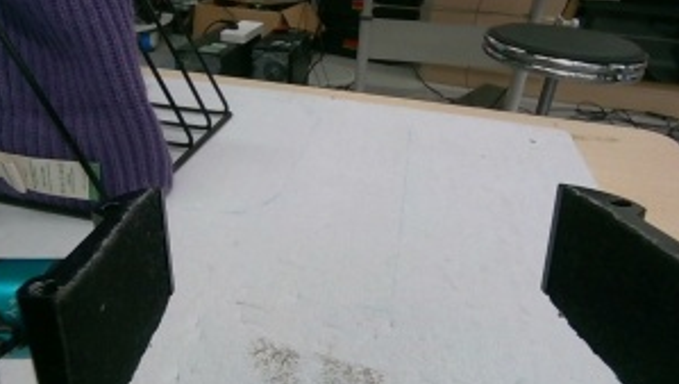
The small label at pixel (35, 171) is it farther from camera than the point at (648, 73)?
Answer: no
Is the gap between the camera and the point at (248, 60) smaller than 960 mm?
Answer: no
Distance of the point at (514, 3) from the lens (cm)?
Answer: 225.9 cm
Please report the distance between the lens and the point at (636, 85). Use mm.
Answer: 2311 mm
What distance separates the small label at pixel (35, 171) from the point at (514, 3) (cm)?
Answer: 237.1 cm
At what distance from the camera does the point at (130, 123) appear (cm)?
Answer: 24.1 cm
